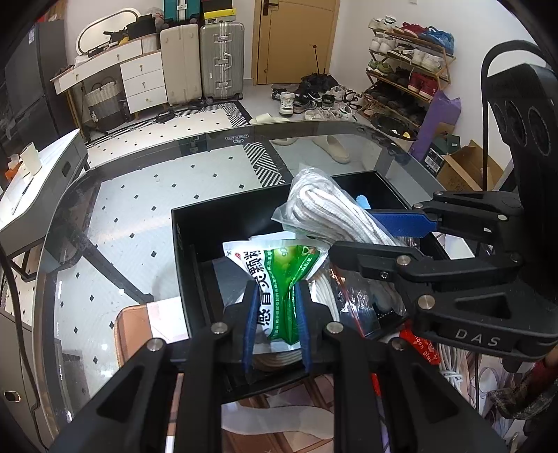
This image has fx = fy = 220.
* **point x=301, y=110 depth (from camera):** 142 cm
* **farther of point x=363, y=121 and point x=329, y=113:** point x=363, y=121
* **point x=247, y=87 z-depth:** 183 cm
* **point x=151, y=321 distance to camera:** 15 cm
* **closer to viewer point x=377, y=90 vs point x=304, y=69:** point x=377, y=90
* **point x=304, y=69–point x=329, y=113 distance:** 124 cm
